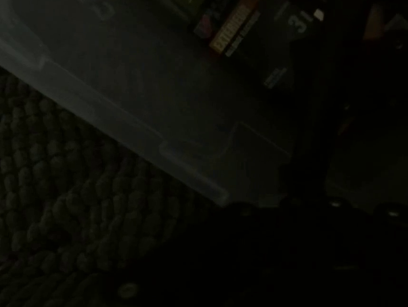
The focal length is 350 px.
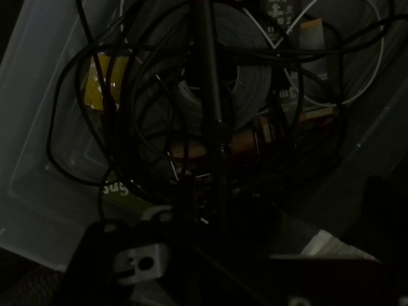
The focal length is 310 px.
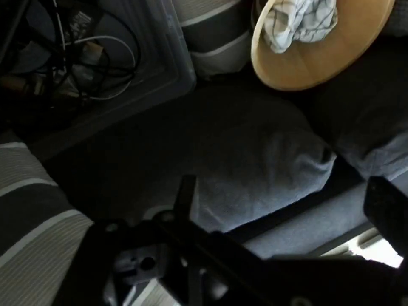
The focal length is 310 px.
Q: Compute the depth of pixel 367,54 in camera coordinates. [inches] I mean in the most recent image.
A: 26.1 inches from the camera.
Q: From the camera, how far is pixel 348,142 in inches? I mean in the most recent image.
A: Around 23.4 inches.
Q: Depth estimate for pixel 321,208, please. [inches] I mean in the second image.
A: Pixel 321,208 sits about 15.4 inches away.
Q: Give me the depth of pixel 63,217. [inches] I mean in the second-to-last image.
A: Close to 16.5 inches.
